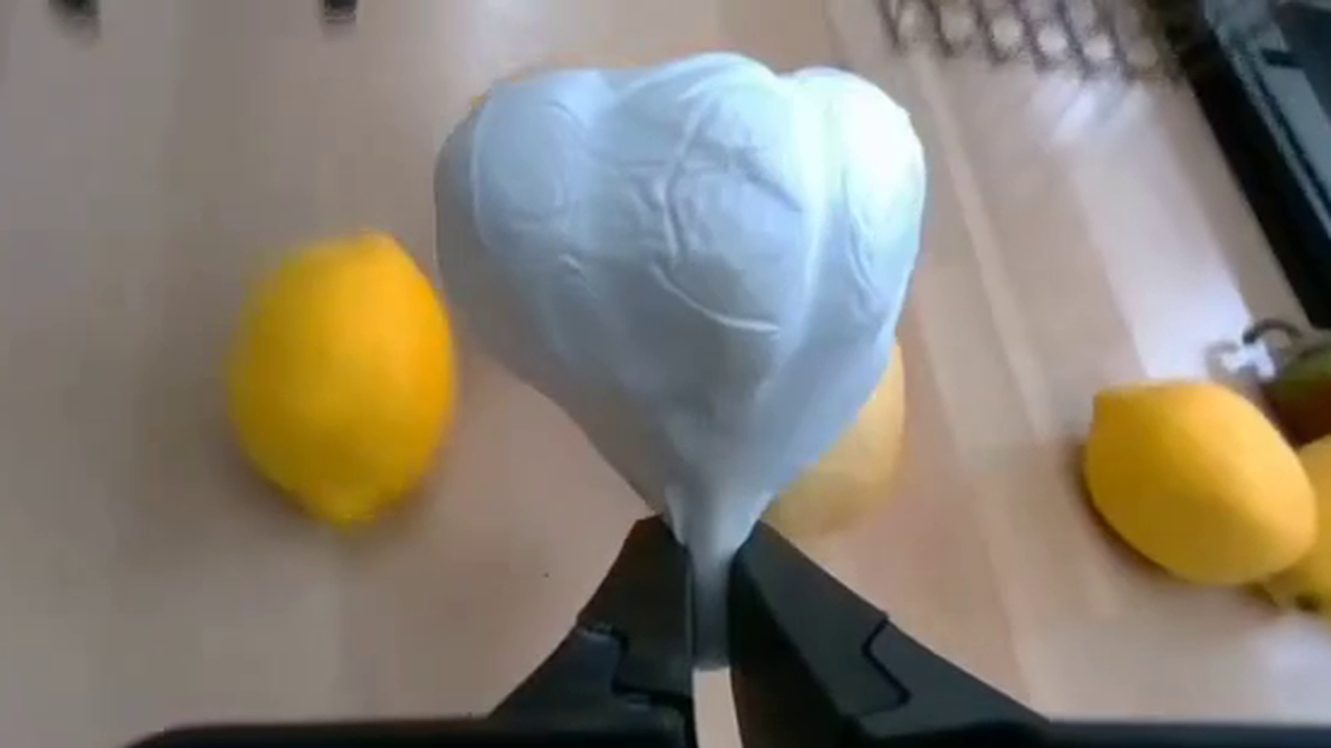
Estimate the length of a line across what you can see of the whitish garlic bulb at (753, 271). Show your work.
Real size ~ 5.1 cm
Edge pixels: (561, 405), (923, 155)
Size in the image = sqrt((923 - 561)**2 + (405 - 155)**2) = 440 px
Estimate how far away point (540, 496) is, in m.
0.209
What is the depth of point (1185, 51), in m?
0.377
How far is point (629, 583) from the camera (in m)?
0.084
